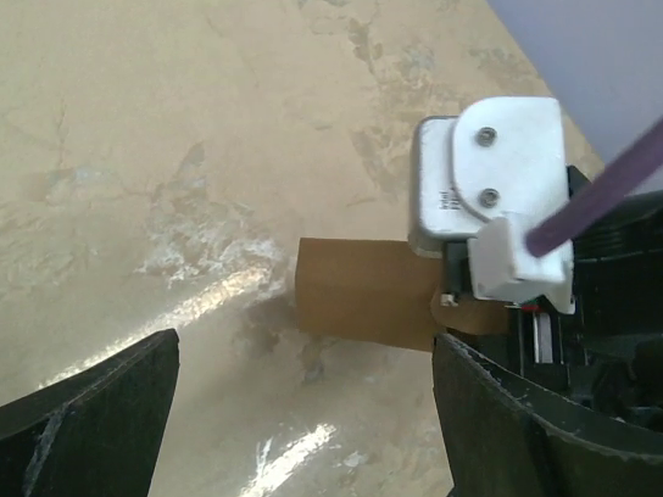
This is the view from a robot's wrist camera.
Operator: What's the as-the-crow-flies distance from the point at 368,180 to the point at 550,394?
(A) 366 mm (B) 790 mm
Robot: A
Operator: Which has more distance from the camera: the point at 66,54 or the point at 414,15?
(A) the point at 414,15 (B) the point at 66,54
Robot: A
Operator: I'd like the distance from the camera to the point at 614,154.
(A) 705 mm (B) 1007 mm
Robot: A
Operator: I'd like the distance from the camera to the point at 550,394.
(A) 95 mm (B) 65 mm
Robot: A
